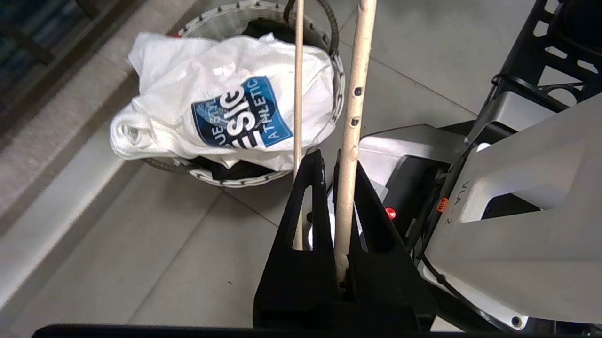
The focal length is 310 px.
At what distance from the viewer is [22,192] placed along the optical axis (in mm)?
588

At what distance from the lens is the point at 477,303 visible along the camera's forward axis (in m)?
0.426

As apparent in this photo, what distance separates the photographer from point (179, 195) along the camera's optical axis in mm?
865

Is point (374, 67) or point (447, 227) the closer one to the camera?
point (447, 227)

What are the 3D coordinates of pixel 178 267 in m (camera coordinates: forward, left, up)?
(0.821, 0.328, -0.256)

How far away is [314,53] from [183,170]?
12.22 inches

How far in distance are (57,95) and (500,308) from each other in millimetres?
880

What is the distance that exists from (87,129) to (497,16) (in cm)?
125.2

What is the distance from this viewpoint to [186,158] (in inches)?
21.97

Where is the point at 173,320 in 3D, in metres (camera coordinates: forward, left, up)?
(0.796, 0.330, -0.389)

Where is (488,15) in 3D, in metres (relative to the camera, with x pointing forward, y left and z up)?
(1.022, -0.632, 0.527)

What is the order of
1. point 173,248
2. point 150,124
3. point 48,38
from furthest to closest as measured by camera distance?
point 173,248, point 48,38, point 150,124

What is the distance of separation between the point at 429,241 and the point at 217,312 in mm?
573

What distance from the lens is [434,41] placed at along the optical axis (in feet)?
3.258

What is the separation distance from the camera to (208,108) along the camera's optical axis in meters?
0.510

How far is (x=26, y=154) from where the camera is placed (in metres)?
0.604

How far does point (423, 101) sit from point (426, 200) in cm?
47.7

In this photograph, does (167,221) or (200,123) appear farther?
(167,221)

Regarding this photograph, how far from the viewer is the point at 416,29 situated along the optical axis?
1003mm

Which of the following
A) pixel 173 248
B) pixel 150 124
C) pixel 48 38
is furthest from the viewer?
pixel 173 248

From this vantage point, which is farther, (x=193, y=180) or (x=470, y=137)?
(x=193, y=180)

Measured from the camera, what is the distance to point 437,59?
3.211 ft

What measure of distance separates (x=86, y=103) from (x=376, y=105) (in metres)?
0.743
